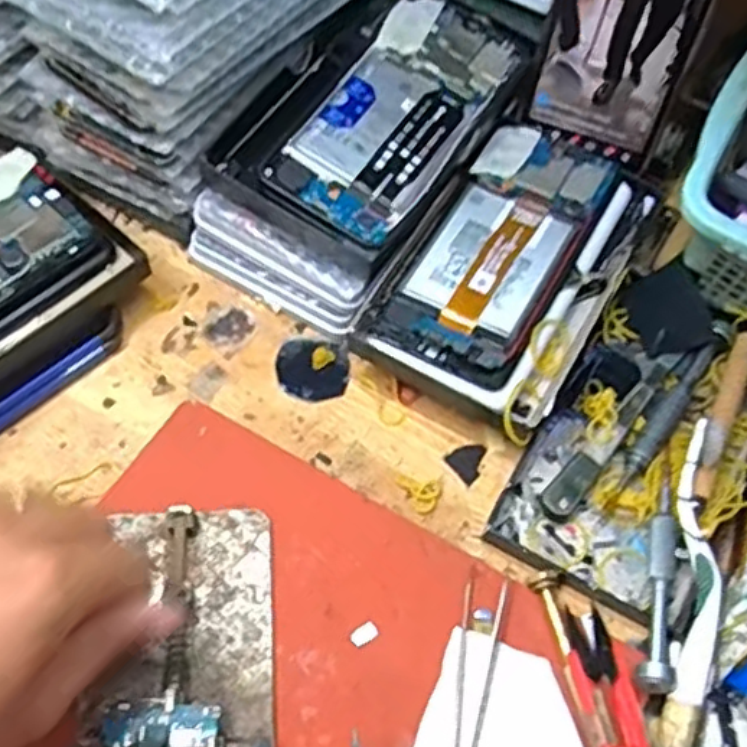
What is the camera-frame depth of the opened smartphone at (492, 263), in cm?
42.6
